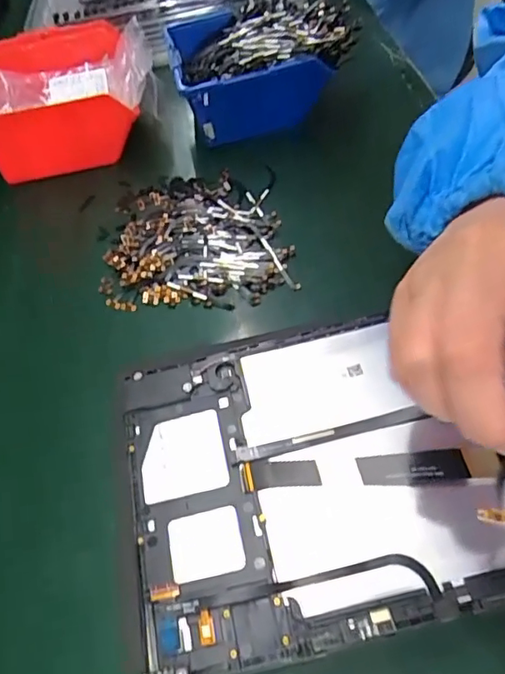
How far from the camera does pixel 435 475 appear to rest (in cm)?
24.6

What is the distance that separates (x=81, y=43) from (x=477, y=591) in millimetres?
494

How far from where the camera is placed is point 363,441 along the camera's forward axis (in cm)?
26.3

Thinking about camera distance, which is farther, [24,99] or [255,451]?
[24,99]

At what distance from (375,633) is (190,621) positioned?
0.076 m

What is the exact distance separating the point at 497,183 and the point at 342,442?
134 millimetres

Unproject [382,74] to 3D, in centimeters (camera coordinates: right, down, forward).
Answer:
(14.0, -28.5, 59.4)

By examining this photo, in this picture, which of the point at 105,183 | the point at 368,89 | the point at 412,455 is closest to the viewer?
the point at 412,455

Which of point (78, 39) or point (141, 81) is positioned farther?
point (78, 39)

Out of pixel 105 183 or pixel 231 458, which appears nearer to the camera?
pixel 231 458

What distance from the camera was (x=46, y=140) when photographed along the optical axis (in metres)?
0.419

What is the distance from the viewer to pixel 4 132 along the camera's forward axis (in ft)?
1.340

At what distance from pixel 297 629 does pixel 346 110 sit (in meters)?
0.530

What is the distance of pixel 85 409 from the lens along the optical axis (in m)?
0.454

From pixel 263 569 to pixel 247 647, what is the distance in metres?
0.030

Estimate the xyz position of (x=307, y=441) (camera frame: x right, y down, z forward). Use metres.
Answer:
(0.027, 0.052, 0.267)

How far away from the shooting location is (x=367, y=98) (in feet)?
1.973

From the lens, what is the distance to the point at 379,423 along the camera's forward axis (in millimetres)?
268

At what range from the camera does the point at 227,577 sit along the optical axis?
0.235m

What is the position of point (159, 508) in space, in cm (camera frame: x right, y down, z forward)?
(-4.5, 8.2, 25.7)

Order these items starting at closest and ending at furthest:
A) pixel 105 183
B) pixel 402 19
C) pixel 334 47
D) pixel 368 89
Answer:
pixel 334 47 < pixel 105 183 < pixel 368 89 < pixel 402 19

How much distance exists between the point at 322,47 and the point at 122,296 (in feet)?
0.753

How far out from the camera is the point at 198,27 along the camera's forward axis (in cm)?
45.1
